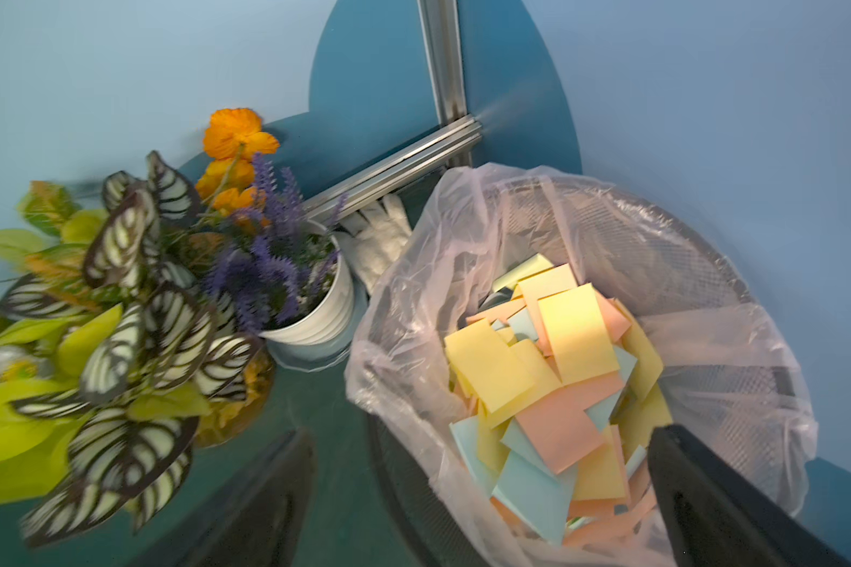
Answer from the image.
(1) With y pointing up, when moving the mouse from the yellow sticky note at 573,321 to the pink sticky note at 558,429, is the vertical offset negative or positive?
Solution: negative
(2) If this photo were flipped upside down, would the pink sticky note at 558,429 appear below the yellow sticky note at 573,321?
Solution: no
